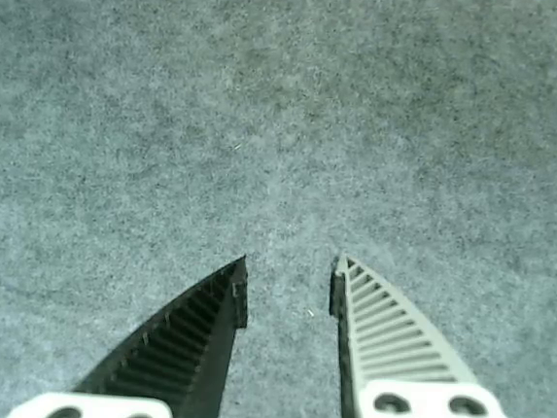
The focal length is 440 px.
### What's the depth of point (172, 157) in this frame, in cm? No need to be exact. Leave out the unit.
18

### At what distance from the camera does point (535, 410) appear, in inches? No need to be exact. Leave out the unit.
7

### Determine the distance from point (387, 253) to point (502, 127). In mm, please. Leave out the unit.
72

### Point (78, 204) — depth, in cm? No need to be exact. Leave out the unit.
17

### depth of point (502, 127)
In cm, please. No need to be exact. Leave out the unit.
19

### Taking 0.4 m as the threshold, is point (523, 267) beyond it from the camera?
Nope.

